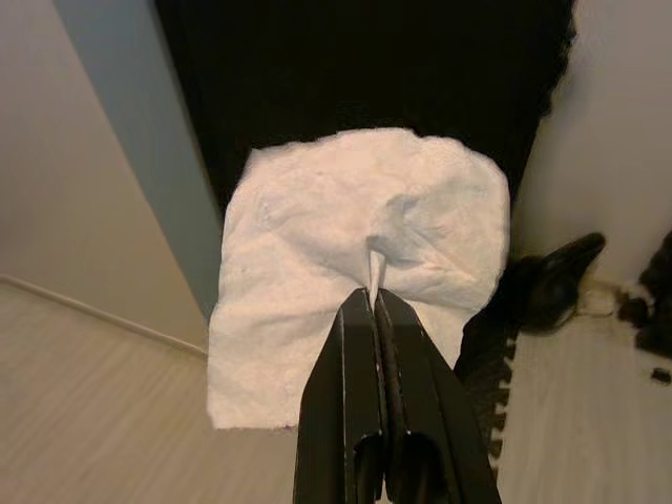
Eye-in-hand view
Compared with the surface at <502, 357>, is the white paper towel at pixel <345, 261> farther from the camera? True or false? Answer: false
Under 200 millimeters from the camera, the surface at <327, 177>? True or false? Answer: true
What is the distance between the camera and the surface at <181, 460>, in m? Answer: approx. 0.863 meters
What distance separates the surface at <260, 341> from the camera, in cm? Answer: approx. 12.1 centimeters
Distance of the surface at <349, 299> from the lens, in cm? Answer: approx. 10.5 centimeters
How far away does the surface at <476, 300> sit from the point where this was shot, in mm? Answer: approx. 131 millimeters
